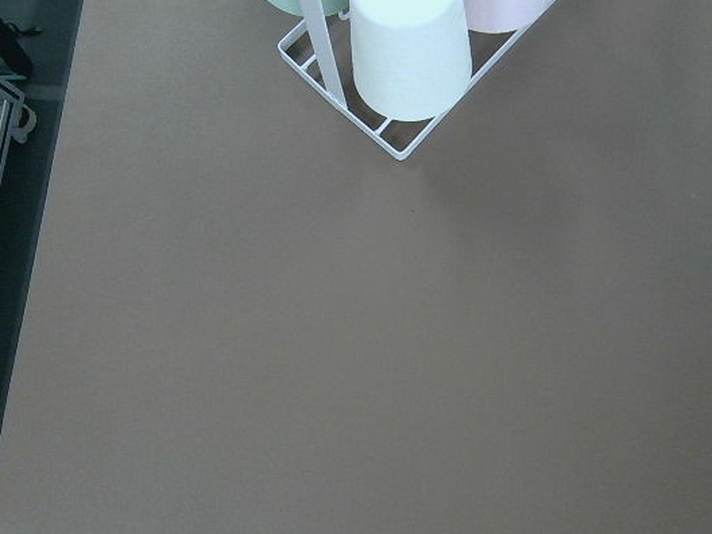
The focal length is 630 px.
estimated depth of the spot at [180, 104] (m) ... 0.492
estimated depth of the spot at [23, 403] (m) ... 0.462
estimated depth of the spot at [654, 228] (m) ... 0.441
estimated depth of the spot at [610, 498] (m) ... 0.414
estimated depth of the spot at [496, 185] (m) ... 0.458
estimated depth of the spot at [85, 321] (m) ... 0.468
